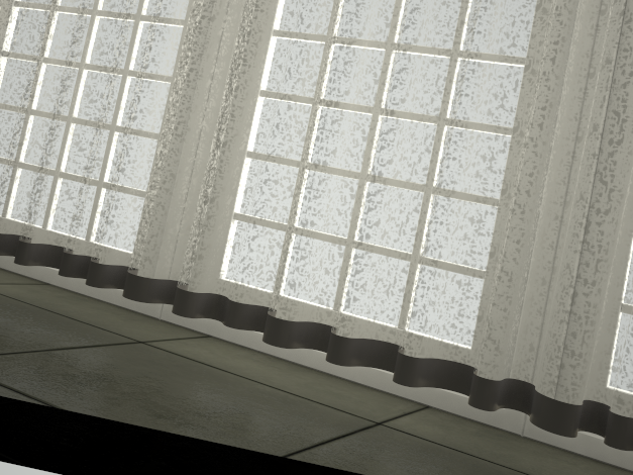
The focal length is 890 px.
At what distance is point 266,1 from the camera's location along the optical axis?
197 centimetres

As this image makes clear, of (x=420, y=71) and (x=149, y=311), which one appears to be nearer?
(x=420, y=71)

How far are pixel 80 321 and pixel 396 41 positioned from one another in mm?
1024

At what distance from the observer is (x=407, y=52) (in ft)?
5.93

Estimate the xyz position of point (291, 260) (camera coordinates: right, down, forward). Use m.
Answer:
(-0.05, 0.05, 1.89)

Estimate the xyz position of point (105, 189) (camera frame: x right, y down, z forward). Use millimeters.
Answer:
(-529, -119, 2228)

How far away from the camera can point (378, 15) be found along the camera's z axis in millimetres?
1913

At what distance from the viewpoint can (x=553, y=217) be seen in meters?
1.76

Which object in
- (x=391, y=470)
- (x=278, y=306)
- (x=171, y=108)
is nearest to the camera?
(x=391, y=470)

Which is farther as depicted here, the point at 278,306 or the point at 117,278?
the point at 117,278

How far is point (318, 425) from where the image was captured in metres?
1.74

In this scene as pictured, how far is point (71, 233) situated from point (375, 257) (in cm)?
81

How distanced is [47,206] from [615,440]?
1425mm

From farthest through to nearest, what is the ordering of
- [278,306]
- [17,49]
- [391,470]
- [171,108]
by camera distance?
[17,49], [171,108], [278,306], [391,470]

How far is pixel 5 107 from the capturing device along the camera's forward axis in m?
2.38

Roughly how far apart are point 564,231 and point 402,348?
39 cm

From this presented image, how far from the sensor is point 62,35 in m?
2.31

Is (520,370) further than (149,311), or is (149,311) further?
(149,311)

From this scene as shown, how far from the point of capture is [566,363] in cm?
164

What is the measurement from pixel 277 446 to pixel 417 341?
0.38 meters

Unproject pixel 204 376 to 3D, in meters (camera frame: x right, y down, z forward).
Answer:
(-0.24, 0.29, 1.93)

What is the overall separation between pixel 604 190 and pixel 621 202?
0.12ft

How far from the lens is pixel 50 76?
2.31m
